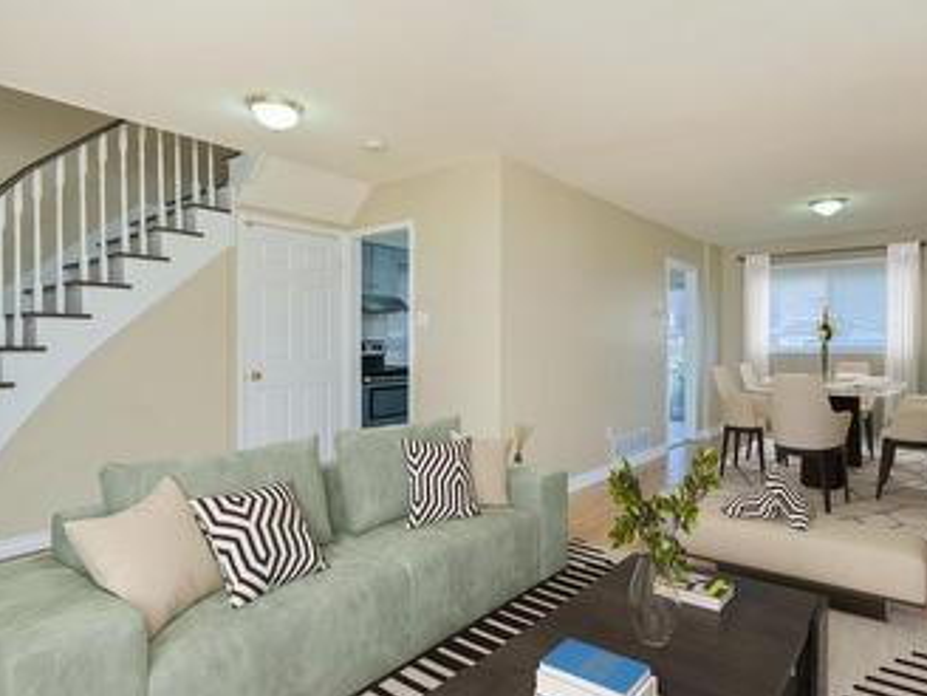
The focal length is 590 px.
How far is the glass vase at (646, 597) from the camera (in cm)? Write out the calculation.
Endpoints: (642, 555), (659, 648)
True size ≈ 27.0 cm
Size in pixels = sqrt((659 - 642)^2 + (648 - 555)^2) = 95 px
Distance = focal length * true size / size in pixels = 590 * 27.0 / 95 = 167.7 cm
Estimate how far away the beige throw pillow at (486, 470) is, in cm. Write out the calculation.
Endpoints: (484, 435), (484, 507)
True size ≈ 35.5 cm
Size in pixels = 507 - 435 = 72 px
Distance = focal length * true size / size in pixels = 590 * 35.5 / 72 = 290.9 cm
